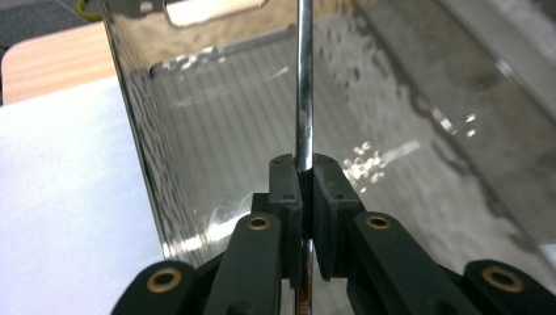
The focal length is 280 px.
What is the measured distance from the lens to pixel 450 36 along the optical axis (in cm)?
18.7

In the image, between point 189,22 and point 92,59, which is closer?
point 189,22

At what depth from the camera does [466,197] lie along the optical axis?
212mm

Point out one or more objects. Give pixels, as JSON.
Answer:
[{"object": "rod", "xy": [303, 79]}]

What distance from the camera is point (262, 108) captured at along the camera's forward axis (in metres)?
0.235

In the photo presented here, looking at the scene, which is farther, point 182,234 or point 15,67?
point 15,67

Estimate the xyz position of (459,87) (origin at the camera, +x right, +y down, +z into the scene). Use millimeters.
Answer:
(126, -48, 195)

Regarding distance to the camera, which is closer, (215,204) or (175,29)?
(215,204)

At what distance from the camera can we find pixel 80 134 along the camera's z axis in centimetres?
22.1

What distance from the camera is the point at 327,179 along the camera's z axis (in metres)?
0.093

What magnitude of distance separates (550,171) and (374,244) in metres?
0.167

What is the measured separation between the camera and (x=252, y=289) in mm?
51

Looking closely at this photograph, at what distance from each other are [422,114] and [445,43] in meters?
0.062

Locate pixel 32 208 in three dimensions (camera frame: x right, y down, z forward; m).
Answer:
(-0.171, 0.036, 0.197)

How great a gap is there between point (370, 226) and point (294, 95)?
7.24 inches

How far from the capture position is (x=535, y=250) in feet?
0.651

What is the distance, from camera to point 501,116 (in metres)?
0.175

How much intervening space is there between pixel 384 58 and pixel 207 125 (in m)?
0.167
